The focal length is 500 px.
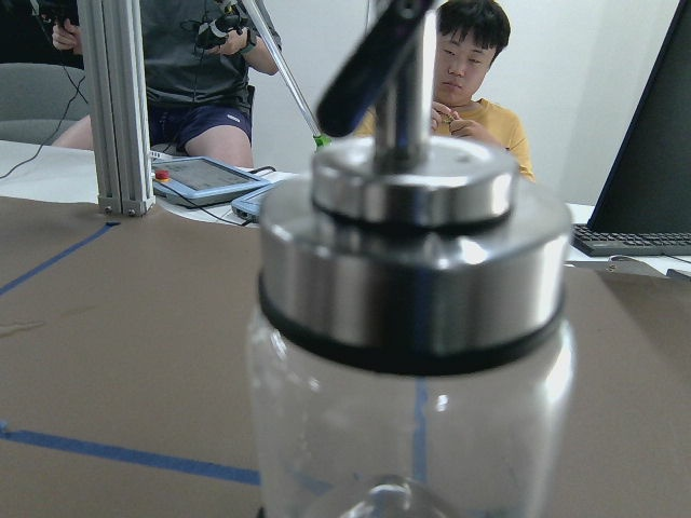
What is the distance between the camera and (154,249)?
58.3 cm

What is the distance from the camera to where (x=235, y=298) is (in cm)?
49.3

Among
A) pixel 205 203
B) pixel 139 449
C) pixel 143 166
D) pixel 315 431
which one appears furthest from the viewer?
pixel 205 203

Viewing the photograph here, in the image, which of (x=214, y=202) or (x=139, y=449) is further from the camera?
(x=214, y=202)

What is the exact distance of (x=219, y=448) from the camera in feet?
1.037

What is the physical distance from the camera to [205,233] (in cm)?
64.1

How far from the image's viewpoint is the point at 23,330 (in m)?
0.414

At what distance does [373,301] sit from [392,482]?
92mm

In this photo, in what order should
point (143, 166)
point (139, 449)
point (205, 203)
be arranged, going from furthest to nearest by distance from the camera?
1. point (205, 203)
2. point (143, 166)
3. point (139, 449)

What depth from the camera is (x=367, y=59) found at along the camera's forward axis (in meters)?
0.252

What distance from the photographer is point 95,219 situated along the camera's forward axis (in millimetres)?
648

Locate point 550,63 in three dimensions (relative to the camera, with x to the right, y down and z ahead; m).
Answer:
(0.927, -0.887, 2.276)

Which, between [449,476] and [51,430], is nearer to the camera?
[449,476]

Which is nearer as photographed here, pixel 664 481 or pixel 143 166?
pixel 664 481

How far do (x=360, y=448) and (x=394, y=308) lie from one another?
2.99 inches

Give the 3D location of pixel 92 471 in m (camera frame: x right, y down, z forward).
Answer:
(-0.149, 0.126, 0.292)

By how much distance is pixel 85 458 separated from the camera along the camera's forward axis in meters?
0.300

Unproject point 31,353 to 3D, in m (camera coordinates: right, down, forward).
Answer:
(-0.246, 0.075, 0.388)

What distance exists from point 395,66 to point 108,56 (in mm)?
460

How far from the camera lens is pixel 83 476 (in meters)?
0.288

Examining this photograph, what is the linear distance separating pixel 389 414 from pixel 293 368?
6.3 centimetres

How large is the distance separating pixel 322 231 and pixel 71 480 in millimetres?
203
